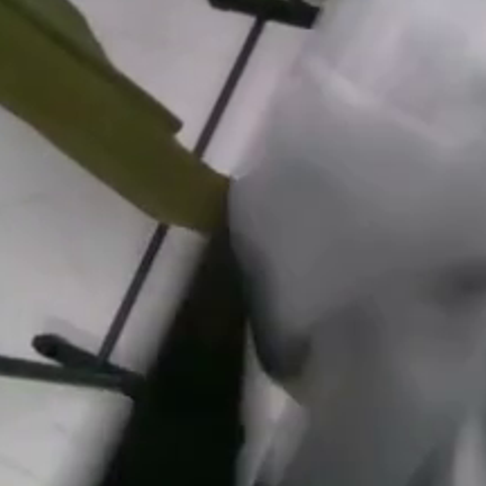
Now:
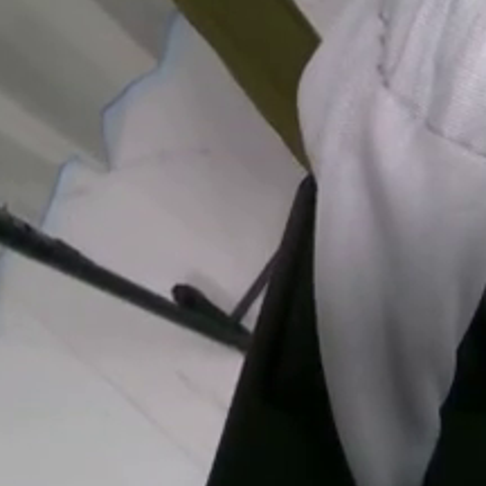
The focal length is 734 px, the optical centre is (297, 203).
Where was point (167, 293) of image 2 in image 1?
[28, 350]
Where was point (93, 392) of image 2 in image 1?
out of view
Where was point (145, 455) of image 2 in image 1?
out of view
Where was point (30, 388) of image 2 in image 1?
out of view
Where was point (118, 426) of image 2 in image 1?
out of view
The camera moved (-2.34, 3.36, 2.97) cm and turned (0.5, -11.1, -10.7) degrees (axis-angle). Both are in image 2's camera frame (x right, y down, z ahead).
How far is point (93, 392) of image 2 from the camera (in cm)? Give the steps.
In image 1: out of view, so can't triangulate
Depth ≈ 129.6 cm
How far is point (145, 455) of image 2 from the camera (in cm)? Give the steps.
In image 1: out of view, so can't triangulate
Depth ≈ 121.3 cm
